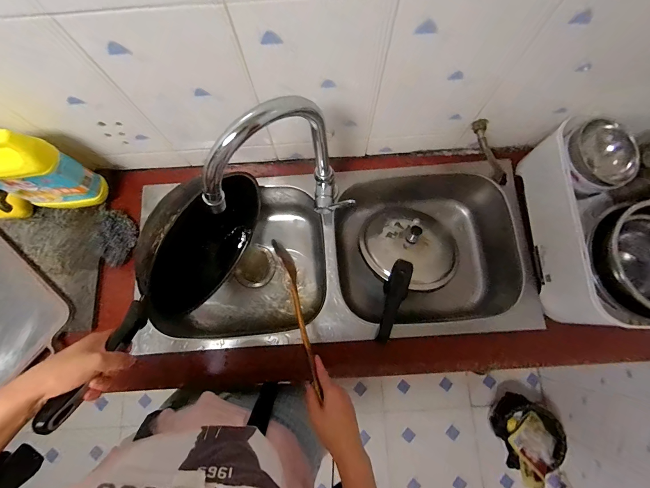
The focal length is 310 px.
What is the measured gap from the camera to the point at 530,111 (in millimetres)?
597

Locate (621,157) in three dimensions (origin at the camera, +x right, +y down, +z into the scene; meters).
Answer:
(0.523, -0.152, 0.541)

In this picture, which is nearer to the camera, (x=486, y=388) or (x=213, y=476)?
(x=213, y=476)

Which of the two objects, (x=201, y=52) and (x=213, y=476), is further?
(x=201, y=52)

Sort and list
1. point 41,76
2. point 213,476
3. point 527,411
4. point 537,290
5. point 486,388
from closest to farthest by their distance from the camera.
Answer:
1. point 213,476
2. point 41,76
3. point 537,290
4. point 527,411
5. point 486,388

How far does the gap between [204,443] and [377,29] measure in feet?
1.805

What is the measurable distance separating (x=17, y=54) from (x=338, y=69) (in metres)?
0.429

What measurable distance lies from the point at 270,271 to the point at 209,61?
495 mm

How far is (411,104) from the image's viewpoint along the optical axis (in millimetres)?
539

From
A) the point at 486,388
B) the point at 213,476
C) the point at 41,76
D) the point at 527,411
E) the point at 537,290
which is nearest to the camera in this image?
the point at 213,476

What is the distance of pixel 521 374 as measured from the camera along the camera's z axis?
1255 mm

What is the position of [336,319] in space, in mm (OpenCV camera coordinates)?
(23, 150, 611)

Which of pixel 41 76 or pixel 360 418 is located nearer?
pixel 41 76

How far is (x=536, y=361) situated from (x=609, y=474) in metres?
0.883

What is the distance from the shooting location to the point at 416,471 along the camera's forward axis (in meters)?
1.280

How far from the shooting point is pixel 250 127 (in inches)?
13.72

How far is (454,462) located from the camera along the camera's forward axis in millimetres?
1288

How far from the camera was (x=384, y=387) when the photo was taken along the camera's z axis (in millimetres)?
1349

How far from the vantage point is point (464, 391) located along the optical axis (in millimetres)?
1333

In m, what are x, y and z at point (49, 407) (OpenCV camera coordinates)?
(-0.307, 0.182, 0.341)

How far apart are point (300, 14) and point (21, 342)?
2.500 ft

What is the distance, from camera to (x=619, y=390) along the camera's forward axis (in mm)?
985

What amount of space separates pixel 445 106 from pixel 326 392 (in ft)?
1.740
